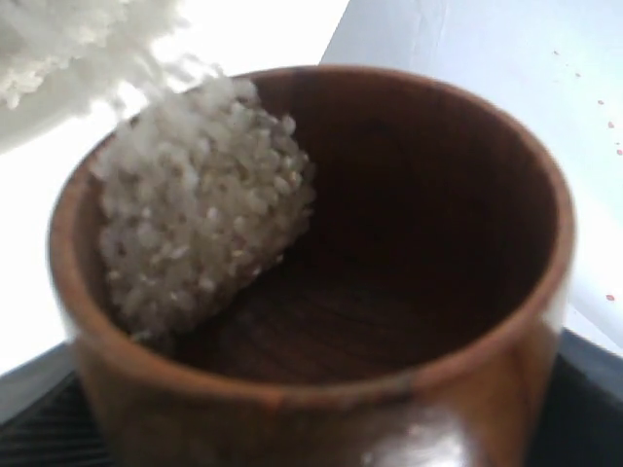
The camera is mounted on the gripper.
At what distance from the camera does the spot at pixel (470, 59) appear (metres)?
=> 0.499
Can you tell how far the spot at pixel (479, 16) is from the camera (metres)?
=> 0.483
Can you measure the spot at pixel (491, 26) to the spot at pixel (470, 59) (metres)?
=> 0.035
